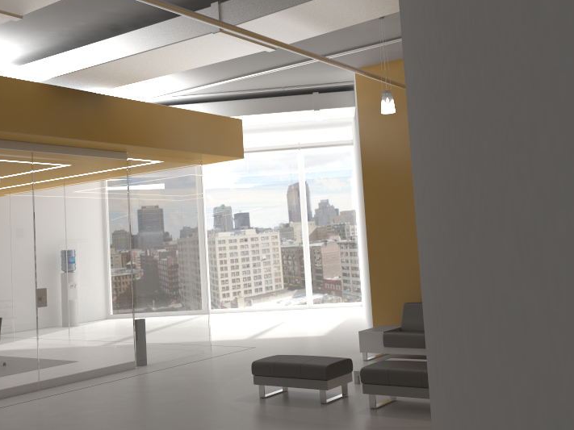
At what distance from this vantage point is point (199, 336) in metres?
12.0

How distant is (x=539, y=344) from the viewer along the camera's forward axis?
1336 millimetres

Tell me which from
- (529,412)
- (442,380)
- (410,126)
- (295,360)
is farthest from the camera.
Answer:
(295,360)

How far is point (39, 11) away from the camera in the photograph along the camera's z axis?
26.1ft

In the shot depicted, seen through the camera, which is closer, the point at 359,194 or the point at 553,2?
the point at 553,2

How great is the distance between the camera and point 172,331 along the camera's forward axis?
1148 cm

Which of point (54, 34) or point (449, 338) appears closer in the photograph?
point (449, 338)

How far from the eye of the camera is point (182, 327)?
1166cm

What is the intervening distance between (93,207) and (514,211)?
9.47 m

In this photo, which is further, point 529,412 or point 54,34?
point 54,34

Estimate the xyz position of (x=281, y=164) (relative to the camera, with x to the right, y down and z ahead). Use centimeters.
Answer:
(-16, -139, 1978)

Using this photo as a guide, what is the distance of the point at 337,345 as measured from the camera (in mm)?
12082

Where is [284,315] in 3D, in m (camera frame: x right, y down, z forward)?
(-0.07, 2.52, 18.22)

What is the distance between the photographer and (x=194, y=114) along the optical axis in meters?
11.6

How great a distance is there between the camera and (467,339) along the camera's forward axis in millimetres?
2169

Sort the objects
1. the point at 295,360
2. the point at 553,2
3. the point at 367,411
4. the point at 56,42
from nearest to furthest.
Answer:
the point at 553,2, the point at 367,411, the point at 295,360, the point at 56,42

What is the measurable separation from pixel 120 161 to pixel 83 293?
2088 mm

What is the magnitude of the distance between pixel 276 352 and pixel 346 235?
830cm

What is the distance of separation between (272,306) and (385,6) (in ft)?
43.6

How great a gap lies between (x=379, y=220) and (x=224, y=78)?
11.2ft

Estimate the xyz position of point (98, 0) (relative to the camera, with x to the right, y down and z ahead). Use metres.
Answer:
(-2.08, -2.37, 7.74)

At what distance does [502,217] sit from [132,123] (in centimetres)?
936

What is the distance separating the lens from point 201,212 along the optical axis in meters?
12.3
